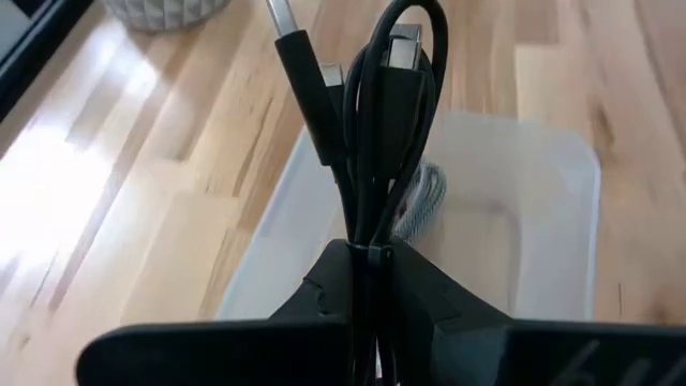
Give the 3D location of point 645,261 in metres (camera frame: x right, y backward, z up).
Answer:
(0.155, -0.177, -0.034)

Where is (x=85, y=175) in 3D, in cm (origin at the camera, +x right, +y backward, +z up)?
(-19.0, -25.1, 1.5)

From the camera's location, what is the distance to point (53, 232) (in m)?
0.233

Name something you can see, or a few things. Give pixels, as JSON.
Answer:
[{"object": "black bundled USB-C cable", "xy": [374, 128]}, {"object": "grey bundled cable", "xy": [426, 198]}]

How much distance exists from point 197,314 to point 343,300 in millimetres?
159

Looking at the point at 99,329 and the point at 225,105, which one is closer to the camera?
the point at 99,329

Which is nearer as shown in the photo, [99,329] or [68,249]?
[99,329]

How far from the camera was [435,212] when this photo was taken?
0.661 feet

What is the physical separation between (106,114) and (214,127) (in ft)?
0.323

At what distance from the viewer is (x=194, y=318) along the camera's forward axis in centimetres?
19.3

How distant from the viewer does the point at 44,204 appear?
244 millimetres

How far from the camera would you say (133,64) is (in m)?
0.300

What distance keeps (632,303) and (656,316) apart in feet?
0.033

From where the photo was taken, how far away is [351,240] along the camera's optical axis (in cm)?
10.1

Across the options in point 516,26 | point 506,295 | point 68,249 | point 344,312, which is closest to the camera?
point 344,312

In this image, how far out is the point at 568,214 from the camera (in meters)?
0.193

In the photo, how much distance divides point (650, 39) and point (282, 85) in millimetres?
265

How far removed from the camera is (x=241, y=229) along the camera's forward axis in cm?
21.7
